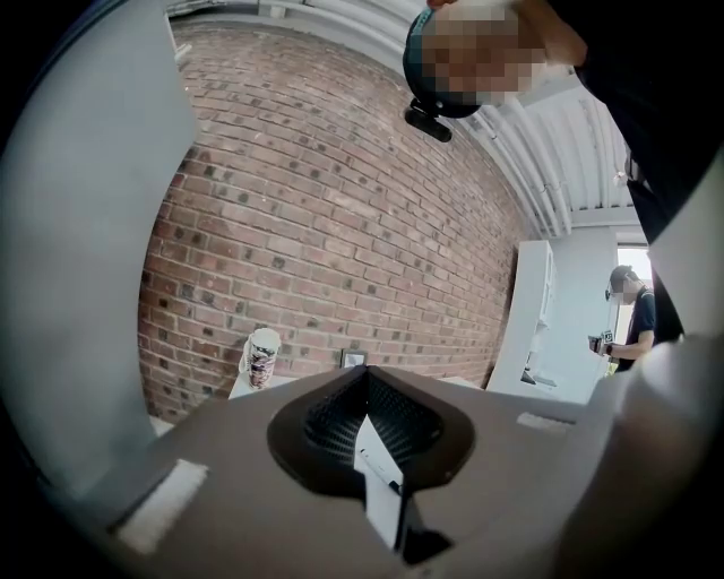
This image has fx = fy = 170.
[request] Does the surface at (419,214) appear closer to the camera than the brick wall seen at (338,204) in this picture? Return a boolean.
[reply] False
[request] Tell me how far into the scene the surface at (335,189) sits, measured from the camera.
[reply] Approx. 55.9 centimetres.
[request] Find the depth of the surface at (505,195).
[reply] Approx. 110.9 centimetres.
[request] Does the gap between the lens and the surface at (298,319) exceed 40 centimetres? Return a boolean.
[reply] True
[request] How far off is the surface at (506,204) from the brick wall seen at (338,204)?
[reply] Approx. 147.0 centimetres.
